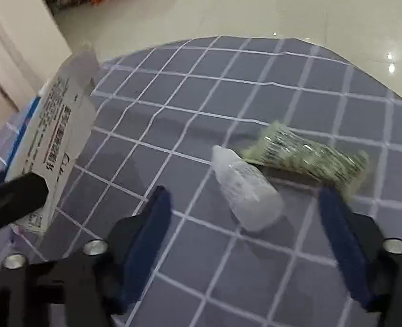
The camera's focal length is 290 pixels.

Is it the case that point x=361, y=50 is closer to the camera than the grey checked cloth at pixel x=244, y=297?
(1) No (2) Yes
1
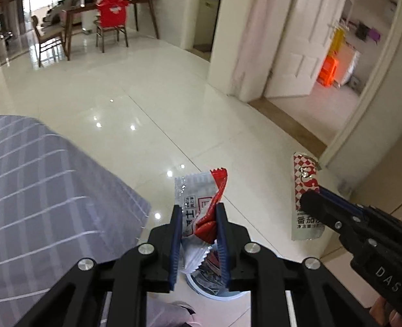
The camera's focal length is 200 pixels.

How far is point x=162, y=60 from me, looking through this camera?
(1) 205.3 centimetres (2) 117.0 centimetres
1
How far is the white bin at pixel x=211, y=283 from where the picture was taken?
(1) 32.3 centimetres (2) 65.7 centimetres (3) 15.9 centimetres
2
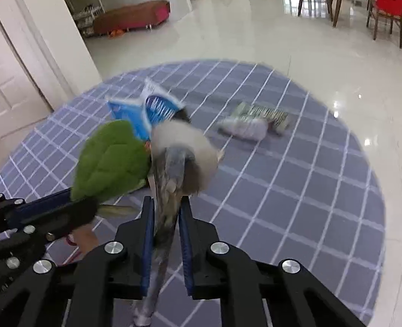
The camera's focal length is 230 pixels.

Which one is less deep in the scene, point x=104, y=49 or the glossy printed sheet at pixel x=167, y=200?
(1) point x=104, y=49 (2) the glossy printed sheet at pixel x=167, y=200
2
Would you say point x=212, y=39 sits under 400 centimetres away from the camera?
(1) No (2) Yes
2
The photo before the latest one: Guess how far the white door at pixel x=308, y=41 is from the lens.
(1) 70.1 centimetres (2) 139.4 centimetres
2
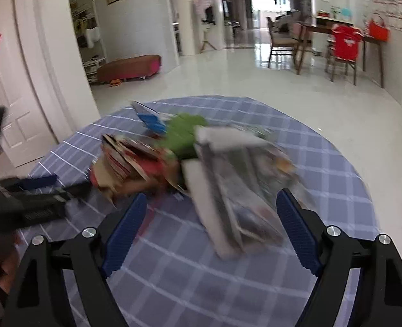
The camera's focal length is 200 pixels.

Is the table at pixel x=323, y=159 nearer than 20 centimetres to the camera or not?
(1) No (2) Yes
1
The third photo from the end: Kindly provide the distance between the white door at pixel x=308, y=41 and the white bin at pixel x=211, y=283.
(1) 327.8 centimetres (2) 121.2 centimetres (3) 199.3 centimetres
3
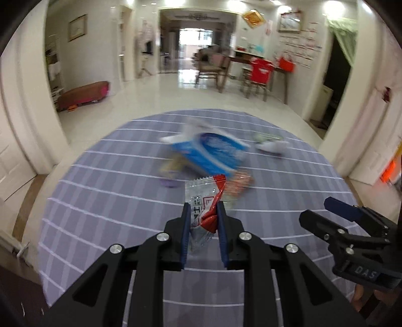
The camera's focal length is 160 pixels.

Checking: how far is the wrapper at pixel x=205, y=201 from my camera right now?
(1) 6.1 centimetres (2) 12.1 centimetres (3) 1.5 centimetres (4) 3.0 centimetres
2
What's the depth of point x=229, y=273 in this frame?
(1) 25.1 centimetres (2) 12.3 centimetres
2
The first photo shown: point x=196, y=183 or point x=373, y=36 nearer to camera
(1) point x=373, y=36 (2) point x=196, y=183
2
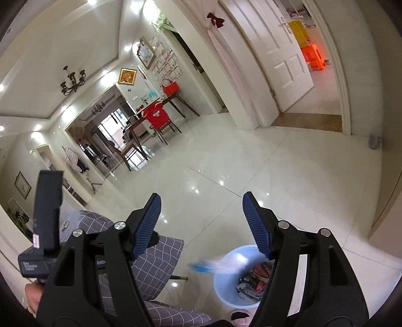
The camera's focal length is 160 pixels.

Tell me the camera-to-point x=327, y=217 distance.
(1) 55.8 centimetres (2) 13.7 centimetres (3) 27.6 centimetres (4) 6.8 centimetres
1
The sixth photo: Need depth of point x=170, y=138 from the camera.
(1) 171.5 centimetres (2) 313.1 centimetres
2
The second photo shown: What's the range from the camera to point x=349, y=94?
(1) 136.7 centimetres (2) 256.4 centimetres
2
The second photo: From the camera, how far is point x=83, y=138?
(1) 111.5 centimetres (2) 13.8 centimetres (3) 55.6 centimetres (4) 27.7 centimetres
1
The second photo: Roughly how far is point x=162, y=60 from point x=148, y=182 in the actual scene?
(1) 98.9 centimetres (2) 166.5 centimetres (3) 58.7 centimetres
2
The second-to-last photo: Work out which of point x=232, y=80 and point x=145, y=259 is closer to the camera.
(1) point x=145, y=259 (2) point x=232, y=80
1
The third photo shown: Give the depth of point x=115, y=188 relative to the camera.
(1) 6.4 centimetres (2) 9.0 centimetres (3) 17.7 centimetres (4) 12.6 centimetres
3
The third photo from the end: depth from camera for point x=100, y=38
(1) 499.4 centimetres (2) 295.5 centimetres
2
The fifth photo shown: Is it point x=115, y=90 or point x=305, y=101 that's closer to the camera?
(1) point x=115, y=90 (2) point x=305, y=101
2
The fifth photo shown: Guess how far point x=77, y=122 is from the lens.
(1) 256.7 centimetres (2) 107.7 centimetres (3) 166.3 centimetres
3
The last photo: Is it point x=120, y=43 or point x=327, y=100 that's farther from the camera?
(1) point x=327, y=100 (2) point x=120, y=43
2
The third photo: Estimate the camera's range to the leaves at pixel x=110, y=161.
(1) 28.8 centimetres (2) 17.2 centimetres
2
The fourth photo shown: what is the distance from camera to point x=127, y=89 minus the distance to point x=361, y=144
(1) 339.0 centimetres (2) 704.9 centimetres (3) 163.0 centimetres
3
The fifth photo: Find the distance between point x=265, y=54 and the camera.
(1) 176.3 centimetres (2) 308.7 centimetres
2
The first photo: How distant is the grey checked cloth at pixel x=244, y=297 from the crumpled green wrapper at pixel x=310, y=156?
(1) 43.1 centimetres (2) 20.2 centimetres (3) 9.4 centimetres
3
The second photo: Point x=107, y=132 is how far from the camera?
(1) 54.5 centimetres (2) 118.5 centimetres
2
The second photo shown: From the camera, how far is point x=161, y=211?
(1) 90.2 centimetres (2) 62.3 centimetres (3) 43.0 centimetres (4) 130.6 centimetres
1
